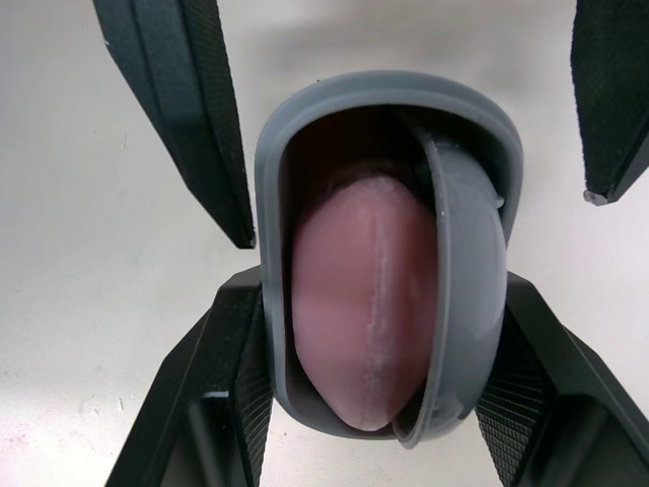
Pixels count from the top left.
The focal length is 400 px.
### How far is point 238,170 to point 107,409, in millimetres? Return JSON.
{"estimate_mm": 96}

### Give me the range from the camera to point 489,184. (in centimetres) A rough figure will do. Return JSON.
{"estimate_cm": 6}

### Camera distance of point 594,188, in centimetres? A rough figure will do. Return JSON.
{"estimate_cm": 7}

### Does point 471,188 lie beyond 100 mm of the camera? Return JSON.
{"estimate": false}

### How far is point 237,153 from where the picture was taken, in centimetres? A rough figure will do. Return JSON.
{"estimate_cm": 7}

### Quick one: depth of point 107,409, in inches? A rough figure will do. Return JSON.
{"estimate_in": 5}

